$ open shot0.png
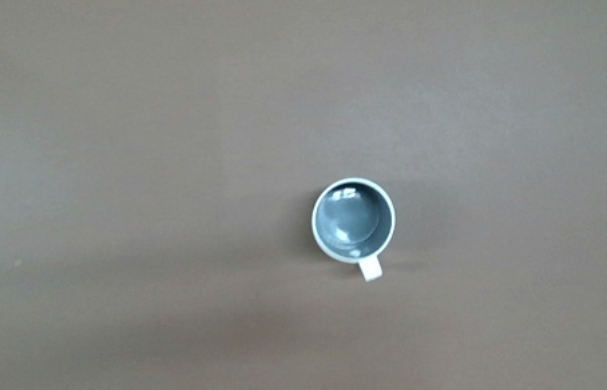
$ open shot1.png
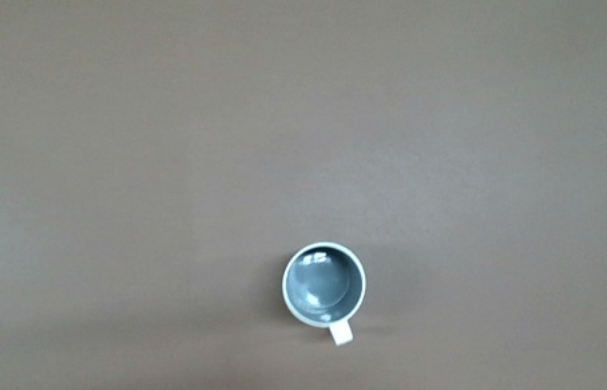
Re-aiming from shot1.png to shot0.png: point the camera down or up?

down

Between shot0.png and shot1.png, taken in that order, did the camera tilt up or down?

up

